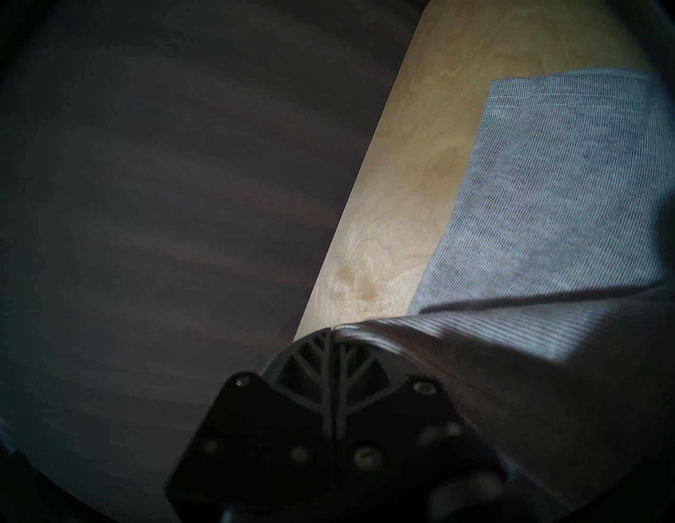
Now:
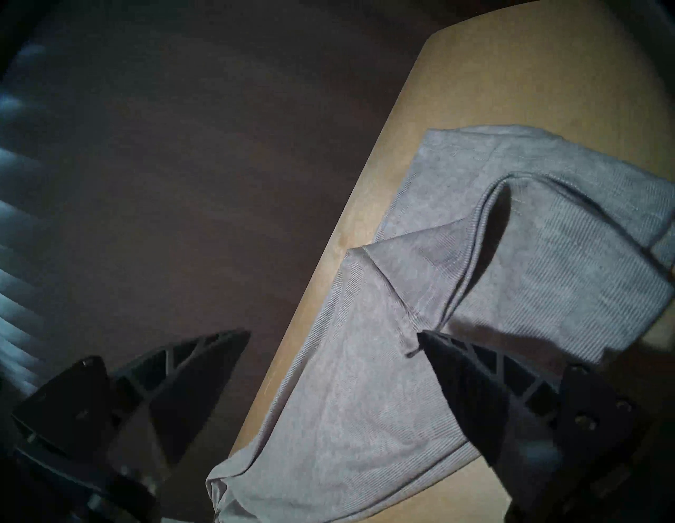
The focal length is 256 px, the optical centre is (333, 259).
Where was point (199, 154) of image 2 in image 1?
[144, 179]
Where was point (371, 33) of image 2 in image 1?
[335, 32]
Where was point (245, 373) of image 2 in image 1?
hidden
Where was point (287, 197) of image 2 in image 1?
[253, 221]
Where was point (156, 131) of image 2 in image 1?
[92, 156]
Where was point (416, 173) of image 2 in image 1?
[498, 144]
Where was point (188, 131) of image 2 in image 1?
[129, 153]
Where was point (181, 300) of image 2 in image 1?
[139, 355]
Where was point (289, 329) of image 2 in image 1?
hidden
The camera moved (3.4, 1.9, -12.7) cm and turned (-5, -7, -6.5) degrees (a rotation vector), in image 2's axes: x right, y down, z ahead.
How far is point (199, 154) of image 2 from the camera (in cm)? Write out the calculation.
In image 1: (144, 179)
Lens distortion: too large to triangulate
Estimated depth ≈ 76.8 cm
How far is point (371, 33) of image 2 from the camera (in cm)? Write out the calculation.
In image 1: (335, 32)
Lens distortion: too large to triangulate
Estimated depth ≈ 66.9 cm
